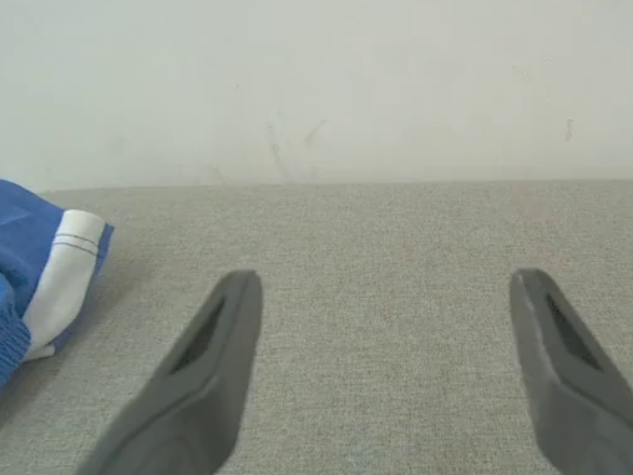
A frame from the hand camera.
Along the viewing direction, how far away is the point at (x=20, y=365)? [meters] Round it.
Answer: The point at (x=20, y=365) appears at a camera distance of 0.32 m.
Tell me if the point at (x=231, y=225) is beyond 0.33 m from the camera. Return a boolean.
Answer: true
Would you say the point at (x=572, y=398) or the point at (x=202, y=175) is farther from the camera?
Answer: Out of the point at (x=572, y=398) and the point at (x=202, y=175), the one further from the camera is the point at (x=202, y=175).
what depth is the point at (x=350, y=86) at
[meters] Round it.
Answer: The point at (x=350, y=86) appears at a camera distance of 0.53 m.
